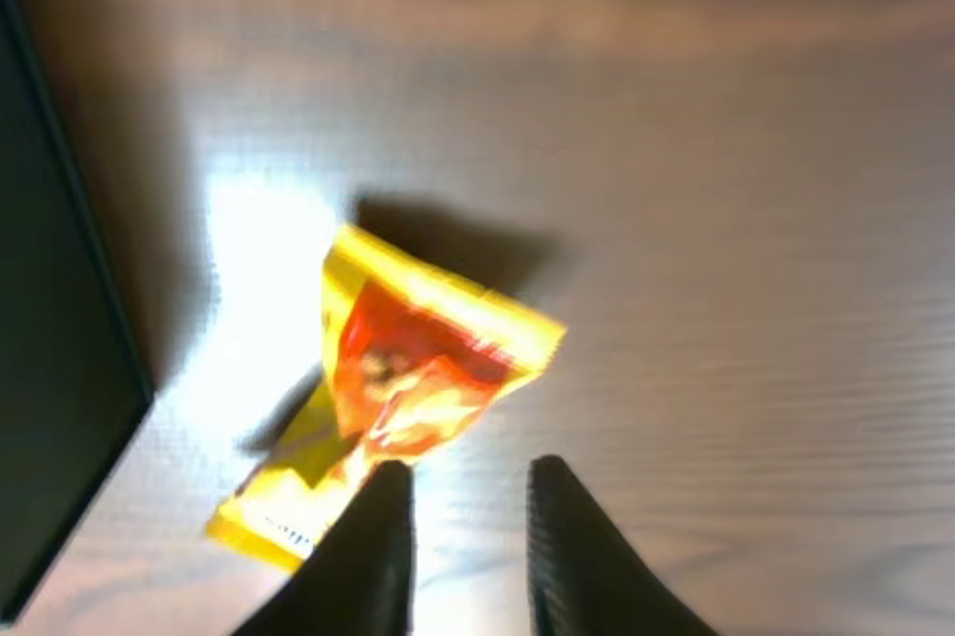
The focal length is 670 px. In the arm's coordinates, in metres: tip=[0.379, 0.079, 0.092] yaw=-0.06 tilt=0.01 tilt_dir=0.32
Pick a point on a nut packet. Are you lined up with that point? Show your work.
Nut packet: pixel (438, 346)
Spot straight below the gripper: (459, 234)
Offset right in the picture ≈ -0.005 m
Offset up in the picture ≈ -0.021 m
Picture right, in the arm's axes = (cos(yaw), sin(yaw)) = (cos(-0.06), sin(-0.06)) = (0.998, -0.060)
Picture up, in the arm's axes = (-sin(yaw), cos(yaw)) = (0.060, 0.998)
Move = offset right × picture right + offset up × picture up = -0.005 × (0.998, -0.060) + (-0.021) × (0.060, 0.998) = (-0.006, -0.021) m
Goal = tip + move = (0.379, 0.079) + (-0.006, -0.021) = (0.373, 0.058) m
Length of the move = √((-0.006)² + (-0.021)²) = 0.022 m
Lined up (within 0.02 m)? 0.022 ≥ 0.02, so no
